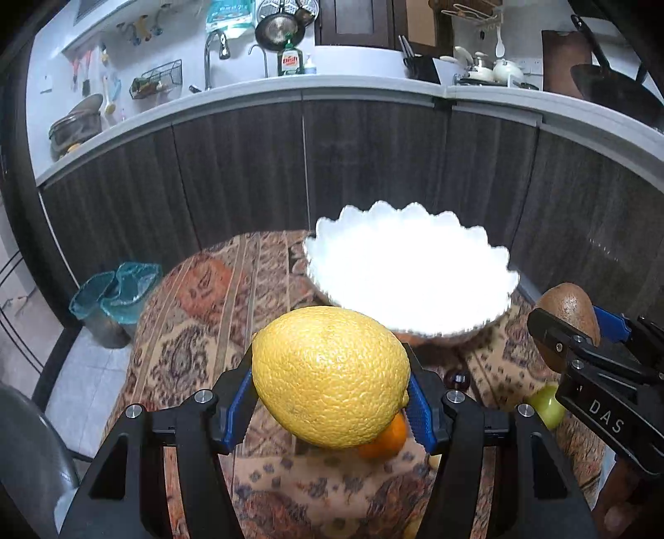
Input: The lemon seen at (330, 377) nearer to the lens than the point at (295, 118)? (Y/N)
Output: Y.
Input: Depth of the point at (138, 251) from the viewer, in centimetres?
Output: 79.2 cm.
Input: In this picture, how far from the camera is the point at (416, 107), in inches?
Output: 23.5 in.
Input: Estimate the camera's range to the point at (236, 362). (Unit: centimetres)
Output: 25.7 cm.
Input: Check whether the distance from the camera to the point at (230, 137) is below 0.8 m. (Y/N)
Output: Y.
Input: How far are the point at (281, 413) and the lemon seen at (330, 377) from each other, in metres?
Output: 0.022 m.
